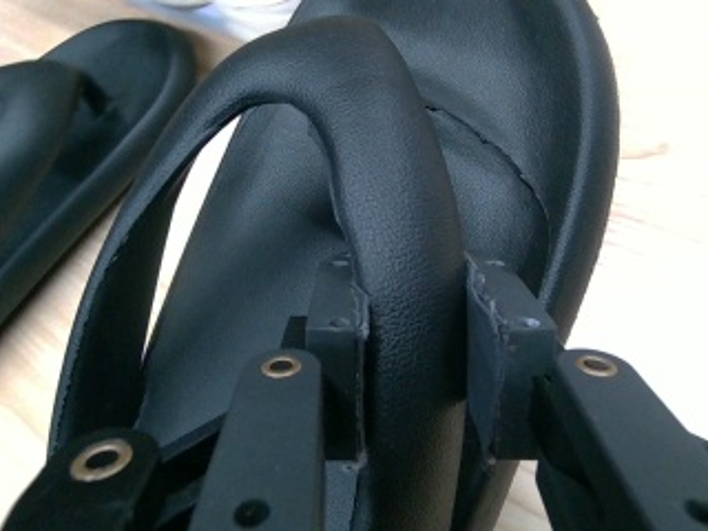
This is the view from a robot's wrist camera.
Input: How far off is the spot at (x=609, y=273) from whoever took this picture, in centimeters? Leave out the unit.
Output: 17.0
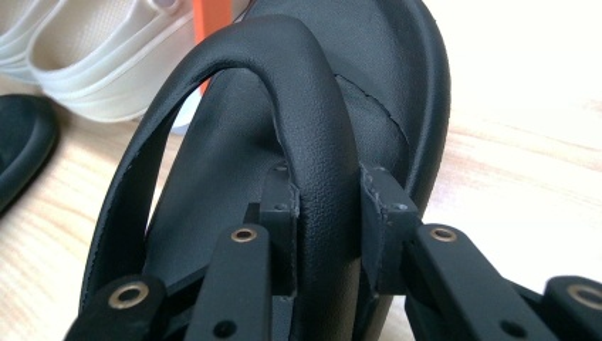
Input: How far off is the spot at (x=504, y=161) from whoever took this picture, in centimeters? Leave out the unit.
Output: 17.9
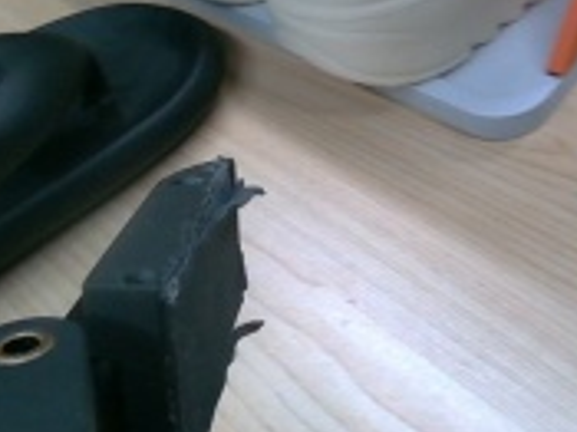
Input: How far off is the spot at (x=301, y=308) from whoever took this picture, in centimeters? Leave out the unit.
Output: 24.0
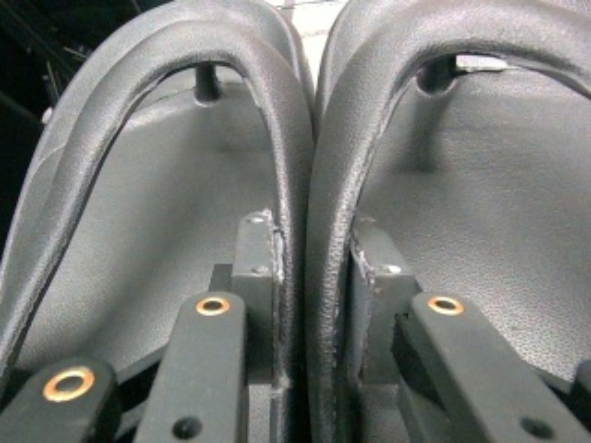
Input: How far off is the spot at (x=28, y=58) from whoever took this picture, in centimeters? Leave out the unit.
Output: 104.9
